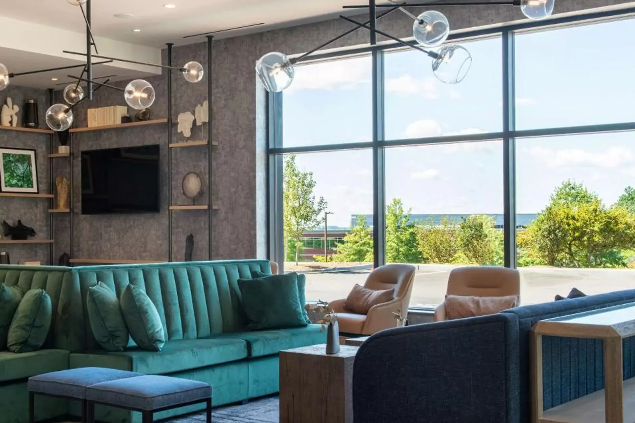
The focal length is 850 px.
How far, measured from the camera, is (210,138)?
29.1 feet

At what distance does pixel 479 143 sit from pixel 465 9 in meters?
1.18

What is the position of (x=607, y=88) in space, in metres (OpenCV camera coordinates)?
(2.34, -1.00, 7.08)

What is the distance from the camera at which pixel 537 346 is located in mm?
3250

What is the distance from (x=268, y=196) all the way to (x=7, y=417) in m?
4.54

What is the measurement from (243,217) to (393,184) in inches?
63.2

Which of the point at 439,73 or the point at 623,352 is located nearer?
the point at 623,352

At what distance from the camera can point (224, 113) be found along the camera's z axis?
349 inches

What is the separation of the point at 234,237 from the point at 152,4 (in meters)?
2.55

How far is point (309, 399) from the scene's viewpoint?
15.3 feet

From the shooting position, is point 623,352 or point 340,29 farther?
point 340,29

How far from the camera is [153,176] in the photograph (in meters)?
9.32

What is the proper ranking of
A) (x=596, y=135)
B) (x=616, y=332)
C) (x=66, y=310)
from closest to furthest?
(x=616, y=332)
(x=66, y=310)
(x=596, y=135)

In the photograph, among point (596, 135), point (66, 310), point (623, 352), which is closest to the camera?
point (623, 352)

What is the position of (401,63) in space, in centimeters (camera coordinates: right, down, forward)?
(79, -141, 816)

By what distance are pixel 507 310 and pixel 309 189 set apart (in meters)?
5.61

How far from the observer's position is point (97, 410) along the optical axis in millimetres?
4815

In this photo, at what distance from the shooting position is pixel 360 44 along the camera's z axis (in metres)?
7.97

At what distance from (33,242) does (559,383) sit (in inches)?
310

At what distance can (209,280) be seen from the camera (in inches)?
240

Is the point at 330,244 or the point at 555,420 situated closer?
the point at 555,420

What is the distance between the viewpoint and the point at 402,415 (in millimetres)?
3441

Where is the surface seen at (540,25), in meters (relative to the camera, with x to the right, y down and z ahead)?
(1.87, -1.57, 7.34)
